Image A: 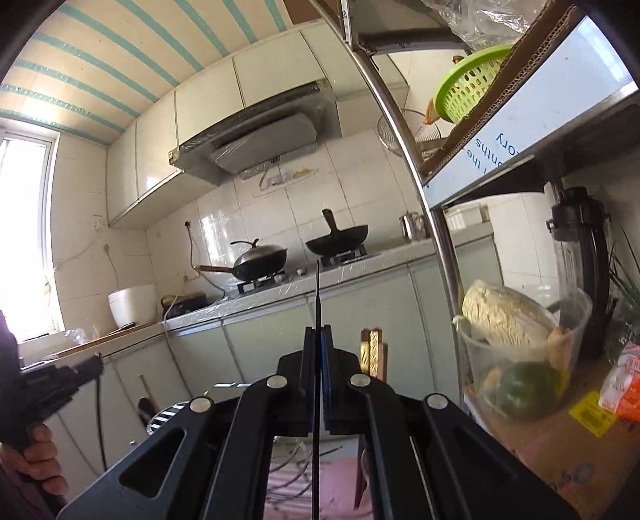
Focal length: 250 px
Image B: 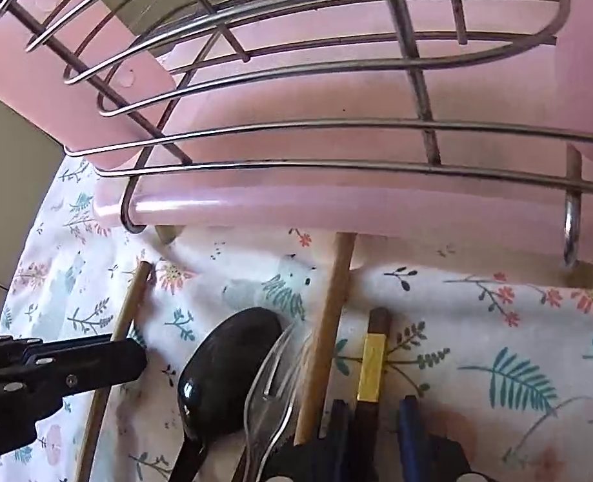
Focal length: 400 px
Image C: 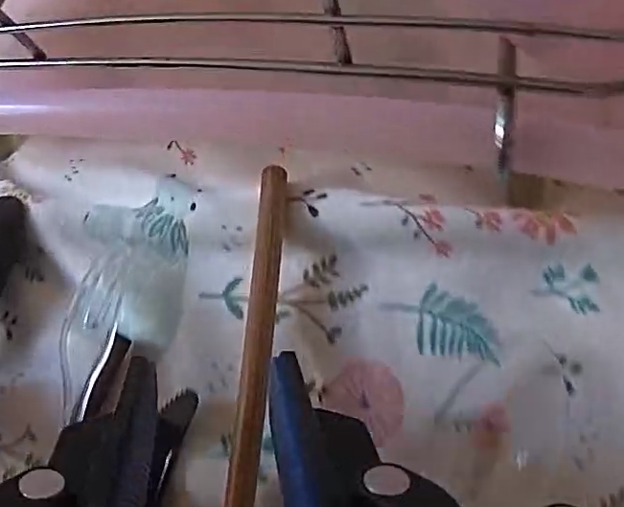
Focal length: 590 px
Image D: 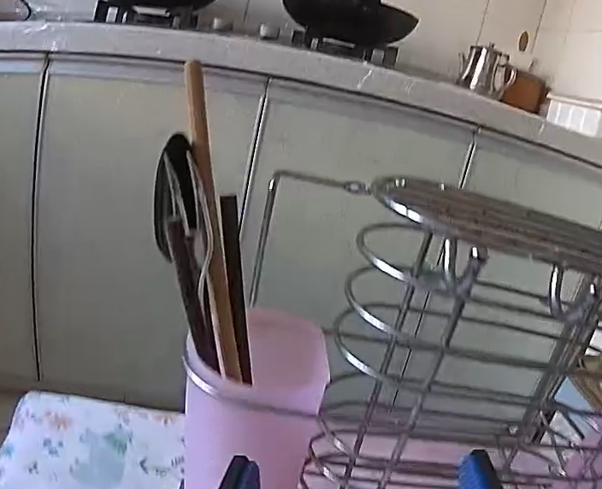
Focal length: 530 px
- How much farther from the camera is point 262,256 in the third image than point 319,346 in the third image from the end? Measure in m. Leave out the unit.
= 0.03
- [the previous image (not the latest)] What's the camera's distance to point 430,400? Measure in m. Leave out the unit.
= 0.15
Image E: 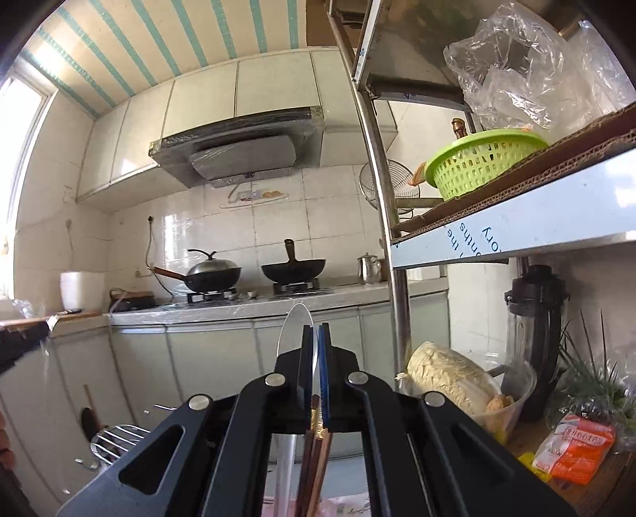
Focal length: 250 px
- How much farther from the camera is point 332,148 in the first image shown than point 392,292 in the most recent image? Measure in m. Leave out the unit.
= 0.98
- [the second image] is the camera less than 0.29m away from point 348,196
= yes
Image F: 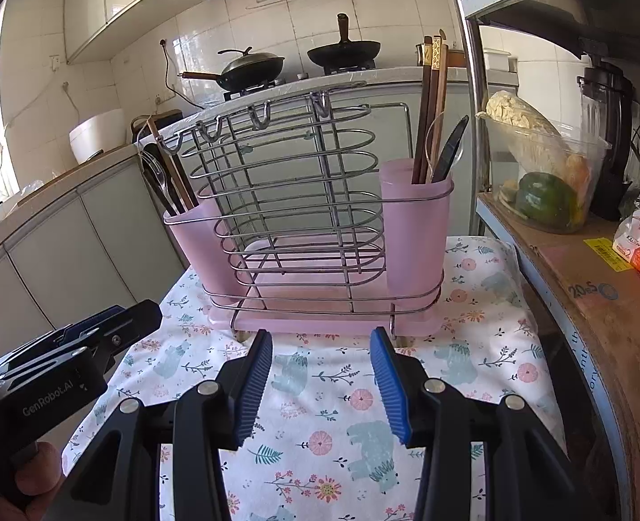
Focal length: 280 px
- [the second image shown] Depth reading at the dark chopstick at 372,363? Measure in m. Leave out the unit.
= 0.12
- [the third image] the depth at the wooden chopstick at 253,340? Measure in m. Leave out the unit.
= 0.15
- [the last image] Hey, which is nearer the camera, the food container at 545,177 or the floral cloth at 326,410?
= floral cloth
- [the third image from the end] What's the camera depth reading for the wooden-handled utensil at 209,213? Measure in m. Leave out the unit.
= 0.21
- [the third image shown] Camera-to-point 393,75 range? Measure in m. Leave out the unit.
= 0.13
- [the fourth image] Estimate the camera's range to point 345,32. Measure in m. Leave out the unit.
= 1.08
